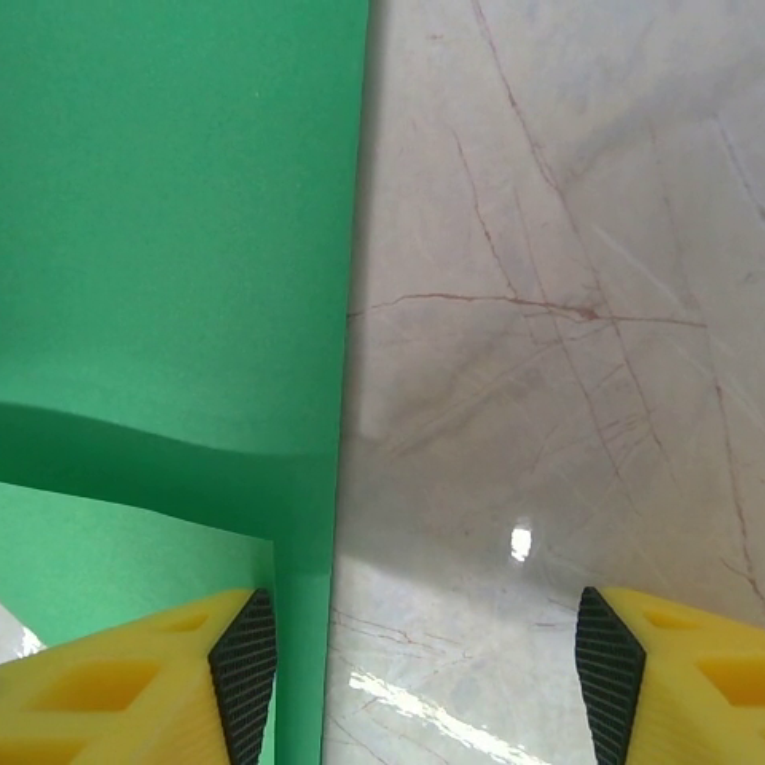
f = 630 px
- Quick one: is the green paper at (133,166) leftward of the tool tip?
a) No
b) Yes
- b
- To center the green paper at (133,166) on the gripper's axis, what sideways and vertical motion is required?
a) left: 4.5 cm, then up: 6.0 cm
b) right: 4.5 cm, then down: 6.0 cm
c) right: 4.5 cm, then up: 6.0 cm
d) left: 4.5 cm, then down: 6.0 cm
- a
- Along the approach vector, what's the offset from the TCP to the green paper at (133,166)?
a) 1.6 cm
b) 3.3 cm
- b
